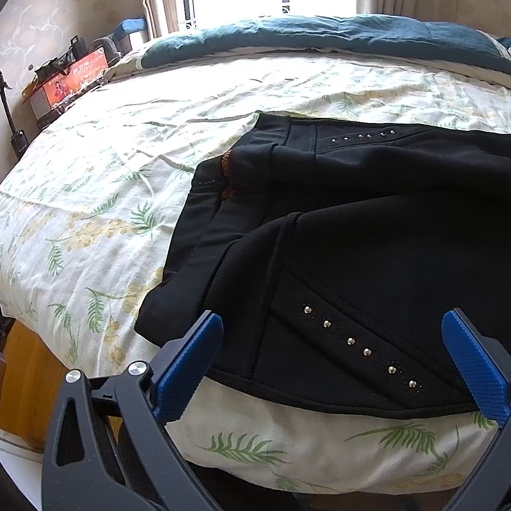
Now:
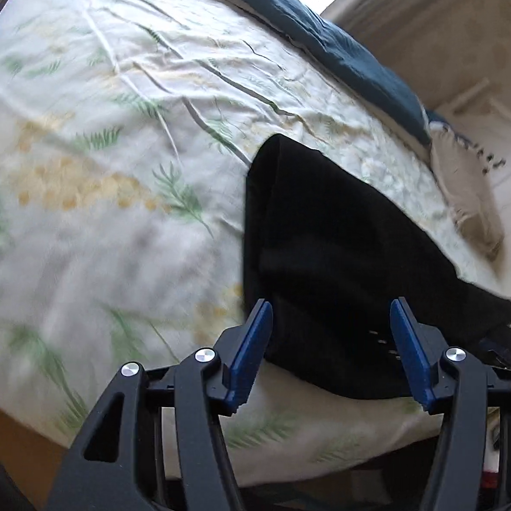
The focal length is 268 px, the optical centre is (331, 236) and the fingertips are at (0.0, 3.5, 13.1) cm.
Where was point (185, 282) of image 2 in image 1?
[128, 271]
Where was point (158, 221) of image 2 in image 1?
[126, 238]
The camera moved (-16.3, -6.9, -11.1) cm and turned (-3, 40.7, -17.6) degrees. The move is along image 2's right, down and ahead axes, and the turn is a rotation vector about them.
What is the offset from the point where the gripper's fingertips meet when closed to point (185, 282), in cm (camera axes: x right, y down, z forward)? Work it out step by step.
In image 1: (128, 271)
Lens distortion: too large to triangulate
Depth ≈ 13.3 cm
Right of the camera ≈ -8.2 cm
Down from the camera ≈ 2.6 cm
Offset = (right, down, depth) - fingertips = (-8.2, 2.6, 13.3) - (0.0, 3.5, 13.1) = (-8.2, -0.9, 0.2) cm
Between the fingers? no
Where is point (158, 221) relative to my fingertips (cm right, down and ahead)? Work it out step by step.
In image 1: (126, 238)
Lens distortion: too large to triangulate
Depth ≈ 13.5 cm
Right of the camera ≈ -10.3 cm
Down from the camera ≈ -0.9 cm
Offset = (right, down, depth) - fingertips = (-10.3, -0.9, 13.5) - (0.0, 3.5, 13.1) = (-10.3, -4.4, 0.4) cm
Between the fingers? no
